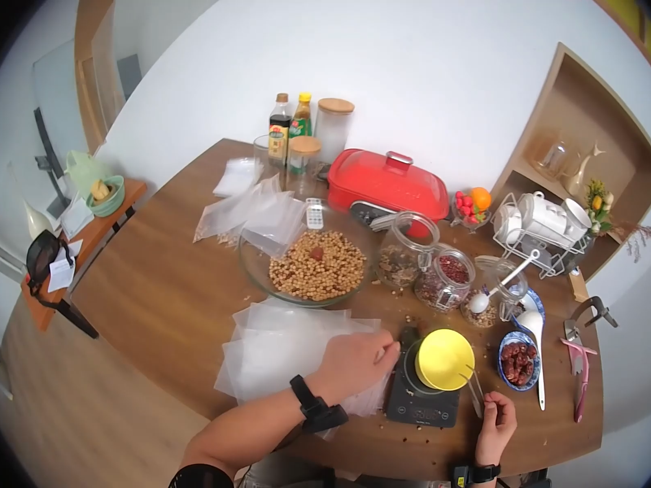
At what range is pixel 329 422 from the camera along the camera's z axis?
31.2cm

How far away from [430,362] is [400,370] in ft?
0.207

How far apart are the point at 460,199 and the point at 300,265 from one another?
0.490m

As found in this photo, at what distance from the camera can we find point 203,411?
314 millimetres

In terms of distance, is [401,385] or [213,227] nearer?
[401,385]

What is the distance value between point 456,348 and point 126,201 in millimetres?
1528

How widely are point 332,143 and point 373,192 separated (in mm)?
232

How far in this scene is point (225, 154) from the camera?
0.775 meters

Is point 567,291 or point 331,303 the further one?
point 567,291

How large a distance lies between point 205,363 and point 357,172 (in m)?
0.561

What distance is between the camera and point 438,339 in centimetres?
44.5

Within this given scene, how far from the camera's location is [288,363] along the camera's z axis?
0.379 meters

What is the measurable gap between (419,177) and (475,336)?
420 mm

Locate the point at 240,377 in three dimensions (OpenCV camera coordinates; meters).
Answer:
(-0.148, 0.226, 0.365)

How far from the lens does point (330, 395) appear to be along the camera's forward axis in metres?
0.295

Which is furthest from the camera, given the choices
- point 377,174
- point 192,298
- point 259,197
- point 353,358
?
point 377,174

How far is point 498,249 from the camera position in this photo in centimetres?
65.9

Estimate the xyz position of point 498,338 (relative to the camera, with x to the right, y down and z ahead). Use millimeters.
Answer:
(410, 226, 461)

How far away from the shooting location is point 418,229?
1.879 feet

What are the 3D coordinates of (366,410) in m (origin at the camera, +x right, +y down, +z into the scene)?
(0.063, 0.270, 0.338)

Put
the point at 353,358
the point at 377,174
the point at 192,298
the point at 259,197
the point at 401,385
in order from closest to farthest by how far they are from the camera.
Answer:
the point at 353,358 < the point at 401,385 < the point at 192,298 < the point at 259,197 < the point at 377,174

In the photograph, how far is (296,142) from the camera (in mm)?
592

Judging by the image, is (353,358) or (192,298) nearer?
(353,358)
